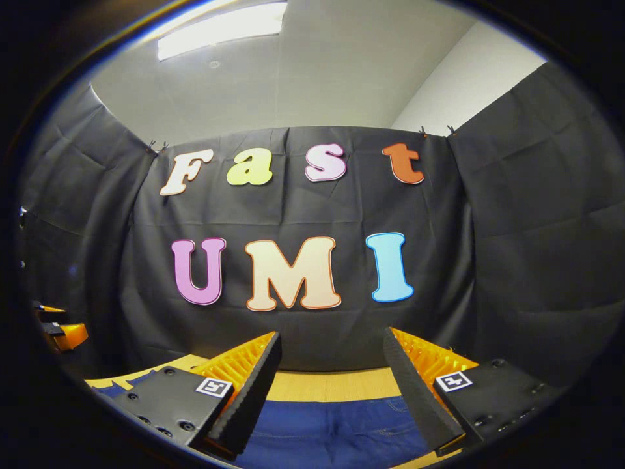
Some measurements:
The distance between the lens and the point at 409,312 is 65.4 centimeters.
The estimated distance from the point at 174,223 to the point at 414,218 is 95.4 centimeters.
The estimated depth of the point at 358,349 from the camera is 63.6 centimeters.
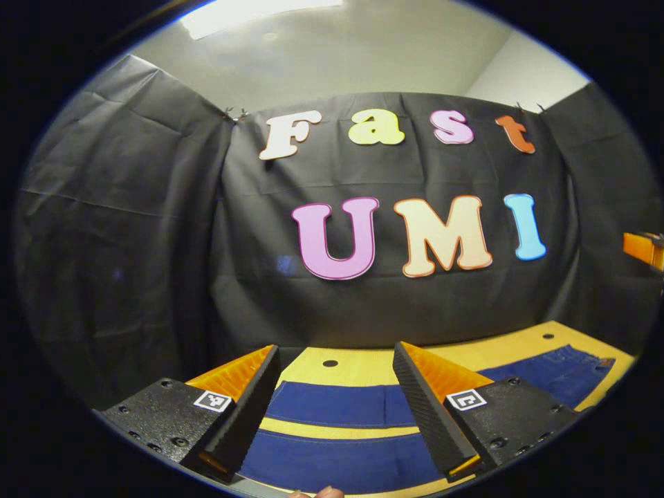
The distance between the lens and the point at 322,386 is 51.7 centimeters.
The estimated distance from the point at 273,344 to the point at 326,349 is 24.0 centimeters.
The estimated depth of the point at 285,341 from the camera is 87.0 centimeters.
